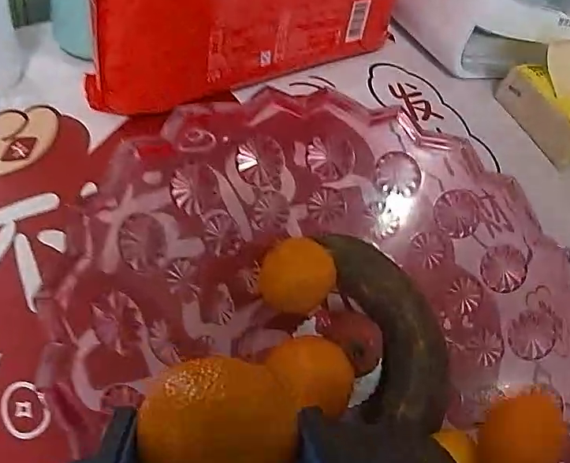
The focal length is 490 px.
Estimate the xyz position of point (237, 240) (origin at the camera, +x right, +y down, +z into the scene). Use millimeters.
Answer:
(-26, 5, 268)

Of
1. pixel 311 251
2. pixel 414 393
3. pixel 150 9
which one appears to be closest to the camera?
pixel 414 393

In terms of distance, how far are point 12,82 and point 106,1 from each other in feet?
0.428

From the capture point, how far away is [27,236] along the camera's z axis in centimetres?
26.0

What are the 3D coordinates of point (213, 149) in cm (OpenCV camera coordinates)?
(-3.7, -4.4, 25.4)

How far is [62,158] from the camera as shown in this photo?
11.82 inches

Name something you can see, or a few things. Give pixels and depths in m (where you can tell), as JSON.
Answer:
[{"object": "orange", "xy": [214, 436], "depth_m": 0.094}, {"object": "dark overripe banana", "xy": [404, 318], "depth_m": 0.244}, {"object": "pink glass fruit bowl", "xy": [514, 207]}]

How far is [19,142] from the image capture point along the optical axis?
30.2 cm

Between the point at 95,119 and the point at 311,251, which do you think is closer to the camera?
the point at 311,251

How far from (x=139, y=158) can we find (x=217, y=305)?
89mm

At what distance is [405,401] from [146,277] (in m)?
0.138

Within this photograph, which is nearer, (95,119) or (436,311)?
(436,311)

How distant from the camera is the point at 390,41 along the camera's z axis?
0.475 m

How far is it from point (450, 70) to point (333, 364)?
1.178 ft

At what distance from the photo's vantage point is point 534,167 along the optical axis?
410 millimetres

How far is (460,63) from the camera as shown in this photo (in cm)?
43.8

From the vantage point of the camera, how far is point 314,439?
97mm

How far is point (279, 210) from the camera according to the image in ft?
0.921
